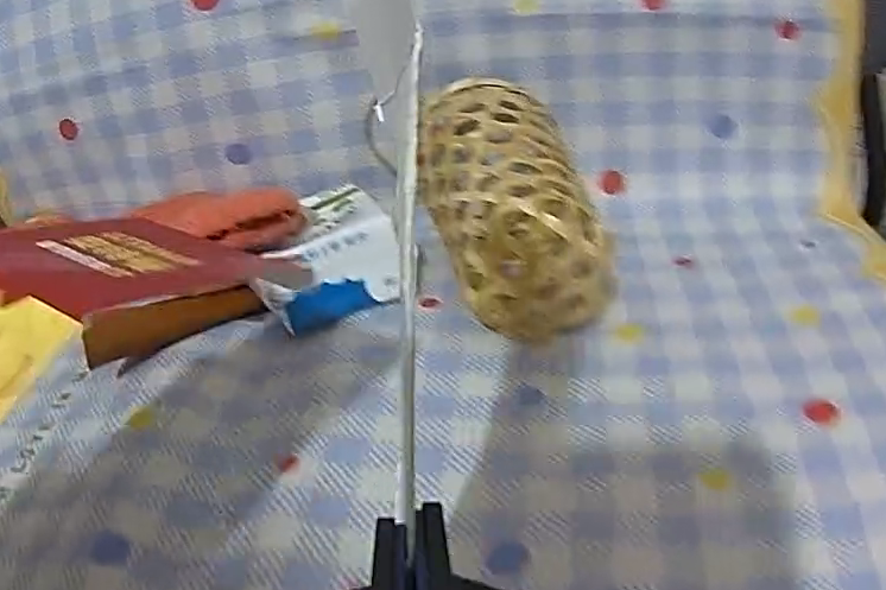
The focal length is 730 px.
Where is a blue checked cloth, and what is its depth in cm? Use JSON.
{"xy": [634, 450], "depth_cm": 26.2}
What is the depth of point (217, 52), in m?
0.385
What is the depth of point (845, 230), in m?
0.362
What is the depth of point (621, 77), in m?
0.377
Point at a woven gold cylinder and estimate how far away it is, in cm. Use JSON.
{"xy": [519, 209], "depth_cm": 28.7}
